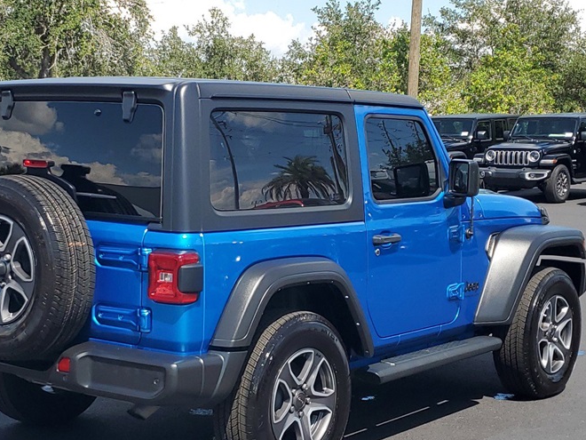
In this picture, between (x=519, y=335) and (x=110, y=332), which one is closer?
(x=110, y=332)

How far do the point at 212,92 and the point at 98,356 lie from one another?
4.32 ft

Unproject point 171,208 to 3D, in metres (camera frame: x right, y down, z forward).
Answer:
(-0.54, -0.05, 4.57)

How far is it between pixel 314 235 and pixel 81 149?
1214 millimetres

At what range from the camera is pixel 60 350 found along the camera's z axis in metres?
4.71

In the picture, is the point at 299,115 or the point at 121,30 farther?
the point at 121,30

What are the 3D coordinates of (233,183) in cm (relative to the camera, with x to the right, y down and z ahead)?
(-28, -17, 487)

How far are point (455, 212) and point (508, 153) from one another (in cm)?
1756

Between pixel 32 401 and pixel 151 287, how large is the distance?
1669 millimetres

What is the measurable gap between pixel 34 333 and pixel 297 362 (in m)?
1.29

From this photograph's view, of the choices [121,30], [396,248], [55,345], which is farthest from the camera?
[121,30]

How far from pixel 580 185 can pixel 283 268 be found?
2529cm

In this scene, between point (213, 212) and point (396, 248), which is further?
point (396, 248)

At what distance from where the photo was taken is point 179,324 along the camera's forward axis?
4549 mm

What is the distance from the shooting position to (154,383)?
4.46 m

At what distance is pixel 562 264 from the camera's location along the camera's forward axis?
7.23m

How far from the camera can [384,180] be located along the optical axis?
5766mm

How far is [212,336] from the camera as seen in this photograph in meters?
4.64

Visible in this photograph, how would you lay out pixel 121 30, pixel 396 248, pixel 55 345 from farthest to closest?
1. pixel 121 30
2. pixel 396 248
3. pixel 55 345

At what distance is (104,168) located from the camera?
4.87 m

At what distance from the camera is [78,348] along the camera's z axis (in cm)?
469

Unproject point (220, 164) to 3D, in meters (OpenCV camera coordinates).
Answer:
(-0.34, -0.26, 4.83)

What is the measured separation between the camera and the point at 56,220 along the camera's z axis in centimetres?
454
